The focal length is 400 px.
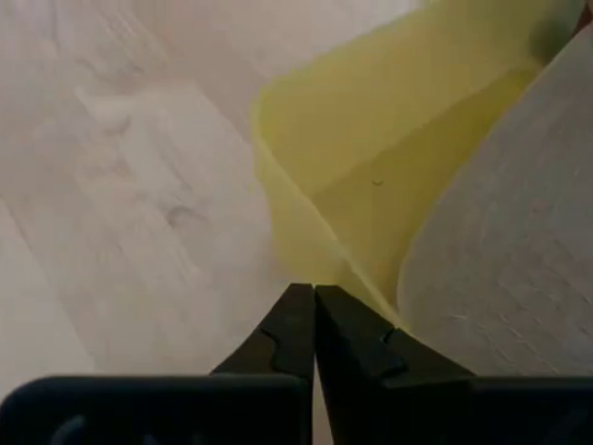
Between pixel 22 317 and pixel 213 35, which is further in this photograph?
pixel 213 35

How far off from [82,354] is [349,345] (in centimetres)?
10.2

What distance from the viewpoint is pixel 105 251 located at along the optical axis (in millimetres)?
146

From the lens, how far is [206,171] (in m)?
0.166

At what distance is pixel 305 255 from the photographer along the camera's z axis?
0.454ft

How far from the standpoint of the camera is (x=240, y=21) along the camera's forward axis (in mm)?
208

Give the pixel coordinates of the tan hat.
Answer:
(530, 235)

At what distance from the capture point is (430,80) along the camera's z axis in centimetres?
19.0

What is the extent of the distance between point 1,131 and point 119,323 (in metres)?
0.102

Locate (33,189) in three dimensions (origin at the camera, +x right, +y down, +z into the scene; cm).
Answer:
(-10.5, -1.3, 15.4)

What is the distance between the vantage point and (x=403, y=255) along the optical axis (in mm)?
160

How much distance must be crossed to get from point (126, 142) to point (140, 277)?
2.43 inches

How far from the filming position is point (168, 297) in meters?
0.142

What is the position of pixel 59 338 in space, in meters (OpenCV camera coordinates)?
(-0.081, 0.039, 0.131)

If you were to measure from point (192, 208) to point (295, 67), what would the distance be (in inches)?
3.55

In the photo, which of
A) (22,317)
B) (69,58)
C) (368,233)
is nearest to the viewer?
(22,317)

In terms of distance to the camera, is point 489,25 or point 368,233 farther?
point 489,25

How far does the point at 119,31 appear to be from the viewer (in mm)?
196
